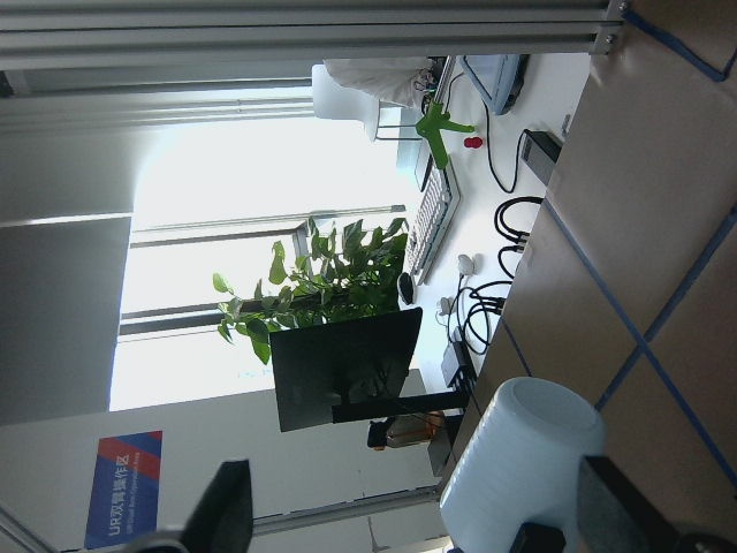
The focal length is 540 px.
Q: Can you tell how much farther the camera is from point (378, 285) than from point (583, 37)?
A: 259.1 cm.
Q: What depth would a depth sensor at the camera report for point (592, 91)?
A: 57.5 cm.
Q: Determine the distance from point (378, 285) to point (325, 32).
A: 266.2 cm.
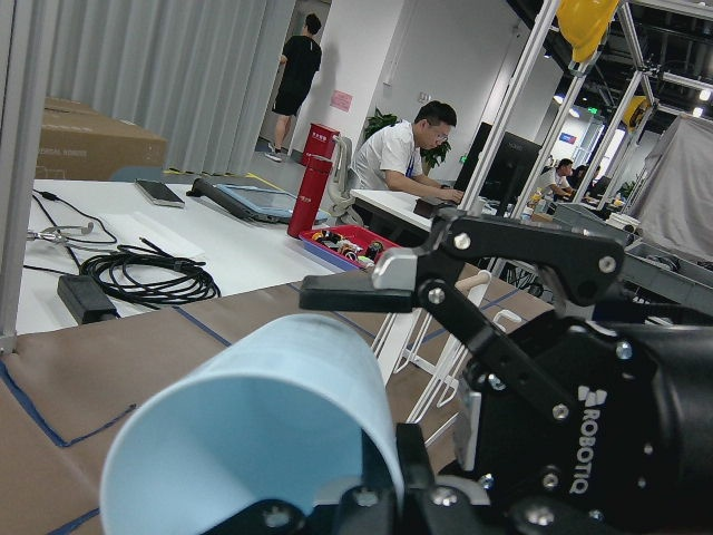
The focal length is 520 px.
Q: Can you tell how much farther the camera is from point (254, 246) than from point (184, 483)?
A: 107.3 cm.
Q: What depth would a depth sensor at the camera report for point (108, 80)?
A: 343.4 cm.
Q: Determine the distance from point (254, 246) to point (242, 362).
A: 111.9 cm.
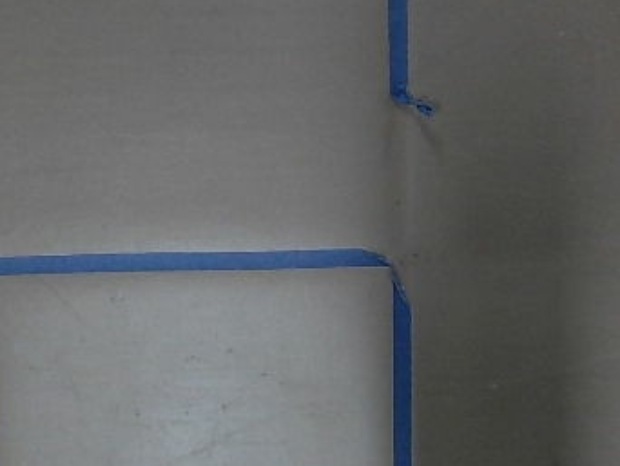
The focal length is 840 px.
Q: What depth would a depth sensor at the camera report for point (597, 334)?
A: 45.7 cm.
Q: Determine the distance from point (492, 122) to point (363, 49).
A: 7.8 cm.
